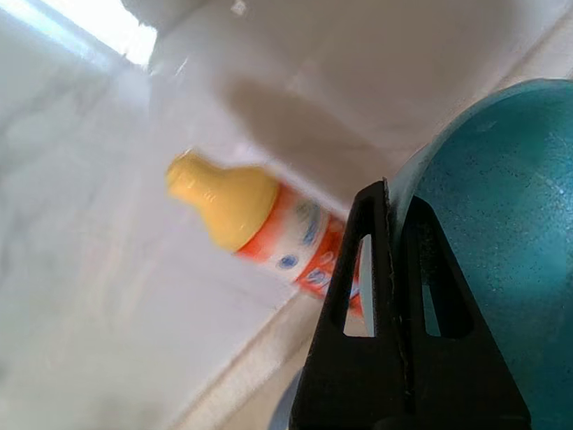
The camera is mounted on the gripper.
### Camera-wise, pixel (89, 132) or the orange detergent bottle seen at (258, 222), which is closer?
the orange detergent bottle seen at (258, 222)

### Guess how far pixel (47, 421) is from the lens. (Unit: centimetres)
56.2 cm

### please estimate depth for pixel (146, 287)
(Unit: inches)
18.6 in

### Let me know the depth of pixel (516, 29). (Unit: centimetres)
35.3 cm

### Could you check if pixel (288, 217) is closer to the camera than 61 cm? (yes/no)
yes

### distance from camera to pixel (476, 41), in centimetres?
35.8 cm

